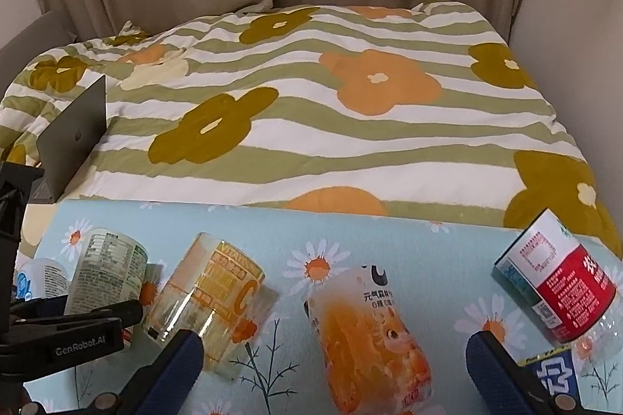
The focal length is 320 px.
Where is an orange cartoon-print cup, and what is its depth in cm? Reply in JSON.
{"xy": [377, 370], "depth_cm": 15.5}
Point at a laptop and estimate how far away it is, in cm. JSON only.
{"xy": [74, 133], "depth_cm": 54.6}
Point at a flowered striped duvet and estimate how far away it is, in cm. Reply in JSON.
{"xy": [414, 112], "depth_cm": 61.2}
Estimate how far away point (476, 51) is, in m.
0.735
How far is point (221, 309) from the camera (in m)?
0.184
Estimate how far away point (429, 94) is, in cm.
63.8
